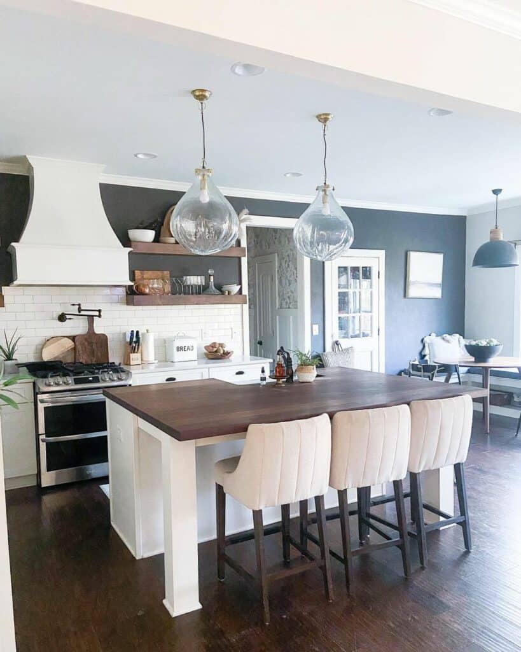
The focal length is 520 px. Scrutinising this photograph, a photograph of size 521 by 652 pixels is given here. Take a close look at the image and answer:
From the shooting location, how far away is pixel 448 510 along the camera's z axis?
3355 millimetres

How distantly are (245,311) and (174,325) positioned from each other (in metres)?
0.83

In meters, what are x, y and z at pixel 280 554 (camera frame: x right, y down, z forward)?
(0.11, 1.31, 2.98)

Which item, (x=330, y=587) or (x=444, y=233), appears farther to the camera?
(x=444, y=233)

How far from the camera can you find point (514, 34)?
2.36 m

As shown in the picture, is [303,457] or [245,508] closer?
[303,457]

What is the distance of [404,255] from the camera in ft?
22.6

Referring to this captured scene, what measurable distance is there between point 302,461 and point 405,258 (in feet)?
16.6

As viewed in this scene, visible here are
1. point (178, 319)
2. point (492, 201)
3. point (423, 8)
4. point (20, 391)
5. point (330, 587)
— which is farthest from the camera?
point (492, 201)

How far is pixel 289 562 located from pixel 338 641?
697mm

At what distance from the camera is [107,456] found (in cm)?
437

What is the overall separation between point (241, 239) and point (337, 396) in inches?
122

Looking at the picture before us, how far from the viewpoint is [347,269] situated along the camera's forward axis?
6438 mm

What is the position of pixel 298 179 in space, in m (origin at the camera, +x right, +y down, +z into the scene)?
(0.38, -1.47, 5.23)

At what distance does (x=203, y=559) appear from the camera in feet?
9.66

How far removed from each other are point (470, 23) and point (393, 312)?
4798mm

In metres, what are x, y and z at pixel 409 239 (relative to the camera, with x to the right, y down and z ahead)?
(1.98, -1.14, 6.91)

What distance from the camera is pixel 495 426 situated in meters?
5.83

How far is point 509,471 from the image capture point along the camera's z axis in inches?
171

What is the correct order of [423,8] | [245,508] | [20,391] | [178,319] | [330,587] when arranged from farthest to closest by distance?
[178,319] > [20,391] > [245,508] > [330,587] > [423,8]

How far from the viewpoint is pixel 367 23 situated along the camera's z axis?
1.99 m

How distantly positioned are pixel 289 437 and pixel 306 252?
1501mm

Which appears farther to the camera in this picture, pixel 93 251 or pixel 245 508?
pixel 93 251
